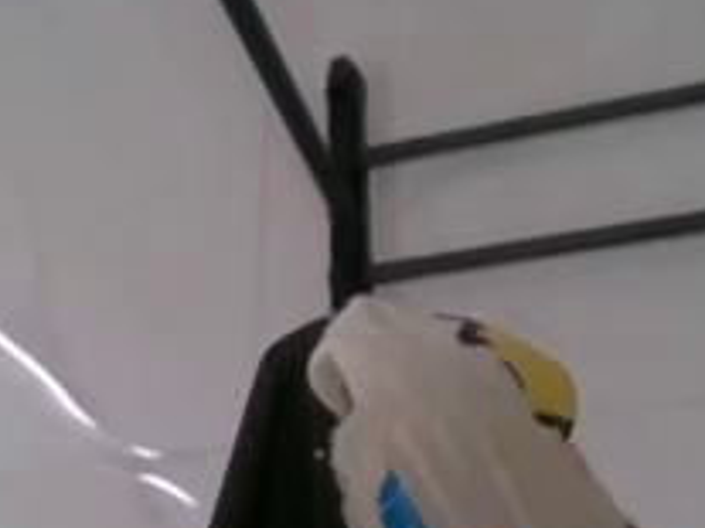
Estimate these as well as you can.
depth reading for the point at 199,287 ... 1.16 metres
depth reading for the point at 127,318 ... 1.16 metres
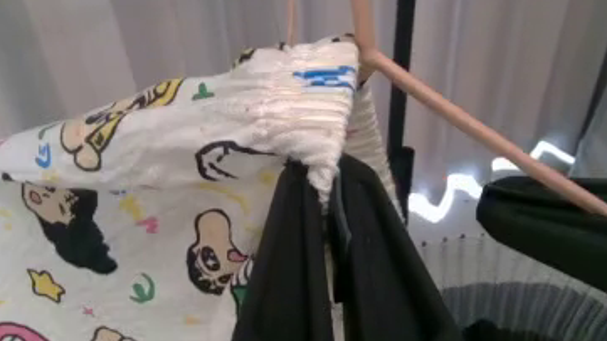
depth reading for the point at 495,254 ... 1.05 metres
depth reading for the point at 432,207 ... 1.68 metres
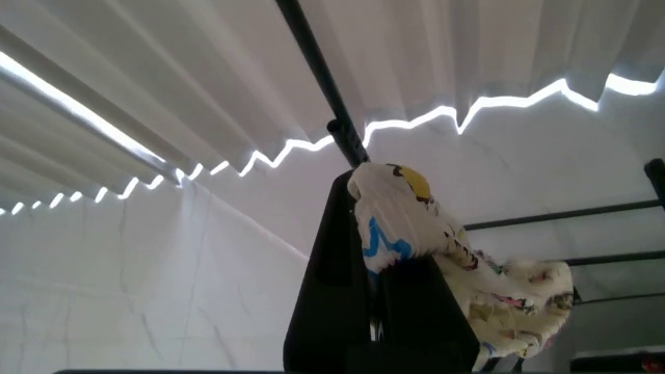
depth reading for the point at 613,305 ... 0.89 metres
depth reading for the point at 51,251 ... 1.71 metres
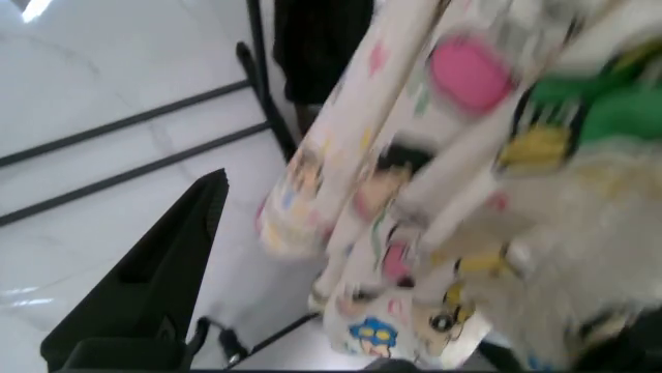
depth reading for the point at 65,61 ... 0.86 metres
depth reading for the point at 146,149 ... 0.80 metres
